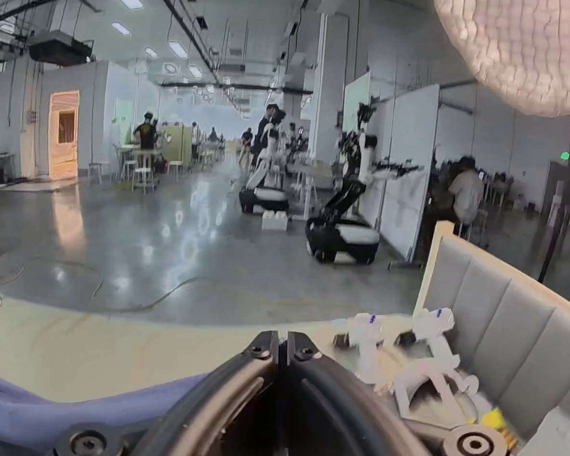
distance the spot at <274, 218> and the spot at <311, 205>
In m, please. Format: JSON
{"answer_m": 0.9}
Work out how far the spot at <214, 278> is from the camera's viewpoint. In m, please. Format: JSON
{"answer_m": 2.1}
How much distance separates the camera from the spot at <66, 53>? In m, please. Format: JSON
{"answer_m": 4.1}
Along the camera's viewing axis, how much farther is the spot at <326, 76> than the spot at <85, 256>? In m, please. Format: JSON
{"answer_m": 2.9}
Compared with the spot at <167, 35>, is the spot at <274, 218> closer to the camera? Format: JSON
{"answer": true}
